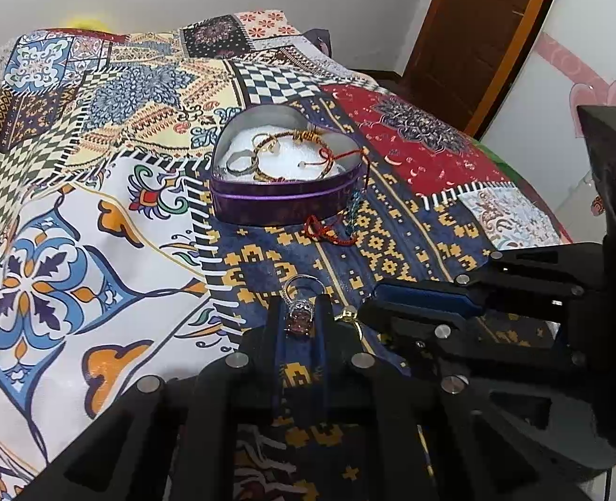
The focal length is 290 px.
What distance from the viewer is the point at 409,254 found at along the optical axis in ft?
0.57

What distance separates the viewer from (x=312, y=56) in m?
0.50

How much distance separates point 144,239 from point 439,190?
0.697 feet

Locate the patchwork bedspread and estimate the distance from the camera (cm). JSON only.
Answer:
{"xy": [64, 220], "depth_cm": 11.9}

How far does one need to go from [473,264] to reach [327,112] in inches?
7.55

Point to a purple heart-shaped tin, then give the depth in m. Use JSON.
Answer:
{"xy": [284, 203], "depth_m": 0.164}

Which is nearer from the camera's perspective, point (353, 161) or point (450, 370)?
point (450, 370)

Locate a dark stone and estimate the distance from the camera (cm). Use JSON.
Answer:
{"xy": [299, 315], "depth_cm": 14.2}

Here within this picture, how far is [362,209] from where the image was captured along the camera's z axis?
193mm

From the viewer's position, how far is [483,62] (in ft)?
3.79

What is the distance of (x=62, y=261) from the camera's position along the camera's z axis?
10.1cm

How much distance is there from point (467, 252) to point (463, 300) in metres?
0.07

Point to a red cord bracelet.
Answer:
(329,229)

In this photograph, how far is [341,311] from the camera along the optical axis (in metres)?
0.15

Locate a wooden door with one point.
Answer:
[484, 12]

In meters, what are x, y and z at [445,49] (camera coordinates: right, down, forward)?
(0.891, -1.260, 1.370)

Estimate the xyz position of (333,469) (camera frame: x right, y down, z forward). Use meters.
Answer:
(0.010, 0.085, 0.089)

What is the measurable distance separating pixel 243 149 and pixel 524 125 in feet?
3.71

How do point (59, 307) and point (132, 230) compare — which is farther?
point (132, 230)

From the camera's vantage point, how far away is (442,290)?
5.07 inches

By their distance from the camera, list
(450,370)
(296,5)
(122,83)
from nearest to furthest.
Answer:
(450,370), (122,83), (296,5)

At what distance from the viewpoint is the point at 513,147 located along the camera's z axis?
87.3 centimetres
